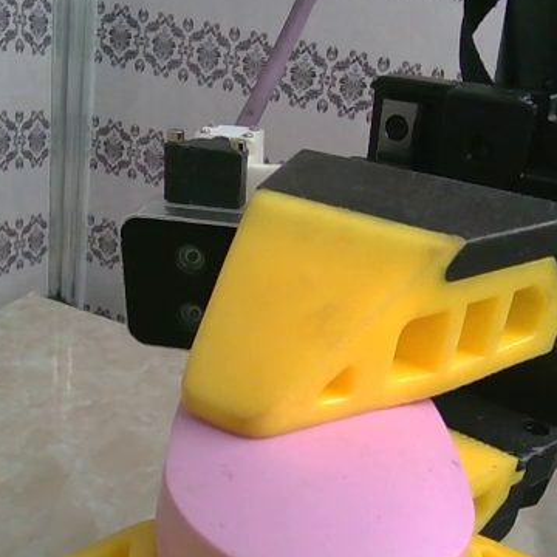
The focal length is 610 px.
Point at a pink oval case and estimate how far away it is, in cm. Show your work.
Pixel: (311, 553)
Edges: (158, 555), (463, 555)
Size in the image = 463 - 158 = 305 px
Actual size ≈ 3.5 cm
Depth = focal length × actual size / size in the image = 610 × 3.5 / 305 = 7.0 cm
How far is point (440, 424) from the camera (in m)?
0.09
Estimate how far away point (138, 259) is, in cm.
17.6
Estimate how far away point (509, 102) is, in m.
0.12
